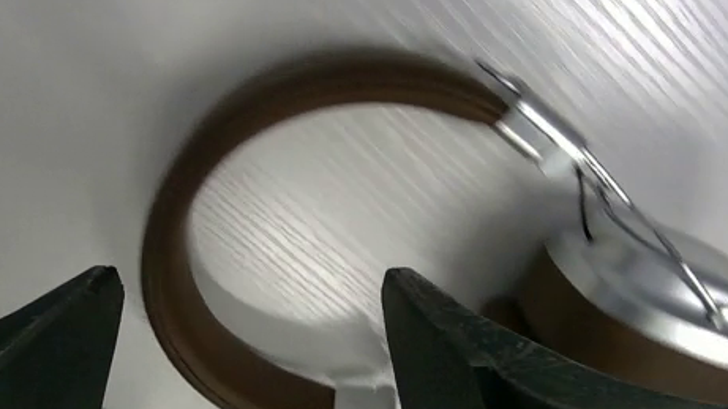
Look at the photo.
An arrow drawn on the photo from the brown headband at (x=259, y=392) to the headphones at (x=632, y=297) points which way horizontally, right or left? right
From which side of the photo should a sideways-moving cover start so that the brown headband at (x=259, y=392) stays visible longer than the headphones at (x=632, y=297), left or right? right
